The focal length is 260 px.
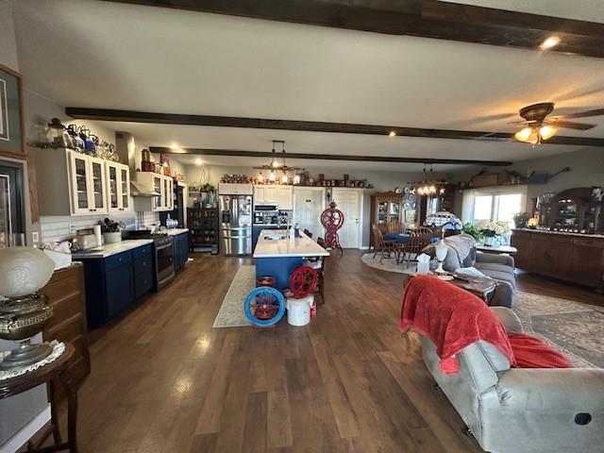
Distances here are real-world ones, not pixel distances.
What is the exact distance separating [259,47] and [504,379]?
2.60 metres

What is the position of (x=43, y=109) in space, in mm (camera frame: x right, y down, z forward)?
(-2862, -1303, 2861)

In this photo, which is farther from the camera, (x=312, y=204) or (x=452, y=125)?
(x=312, y=204)

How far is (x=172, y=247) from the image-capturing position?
4824 mm

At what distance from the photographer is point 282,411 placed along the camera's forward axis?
179 cm

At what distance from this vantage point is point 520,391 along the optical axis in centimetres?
135

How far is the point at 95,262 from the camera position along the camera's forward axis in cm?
291

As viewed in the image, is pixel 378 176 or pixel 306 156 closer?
pixel 306 156

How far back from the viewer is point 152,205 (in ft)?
15.5

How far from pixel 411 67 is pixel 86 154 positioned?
143 inches

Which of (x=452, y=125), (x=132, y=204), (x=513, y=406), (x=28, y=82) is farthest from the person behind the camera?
(x=132, y=204)

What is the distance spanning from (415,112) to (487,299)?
2.29 meters

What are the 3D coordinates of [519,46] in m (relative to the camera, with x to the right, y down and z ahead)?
(1.41, -1.16, 1.67)

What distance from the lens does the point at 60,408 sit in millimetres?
1835

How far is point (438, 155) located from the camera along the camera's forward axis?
18.7ft

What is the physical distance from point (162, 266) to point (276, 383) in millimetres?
3208

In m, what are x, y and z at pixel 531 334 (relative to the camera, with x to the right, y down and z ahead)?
(2.55, 1.20, 2.86)

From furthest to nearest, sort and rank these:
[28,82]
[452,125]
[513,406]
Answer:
[452,125], [28,82], [513,406]

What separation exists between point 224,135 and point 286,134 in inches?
41.6

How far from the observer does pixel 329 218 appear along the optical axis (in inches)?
288

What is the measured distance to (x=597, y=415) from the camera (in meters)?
1.36

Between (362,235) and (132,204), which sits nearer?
(132,204)

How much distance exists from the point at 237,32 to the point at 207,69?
620 mm
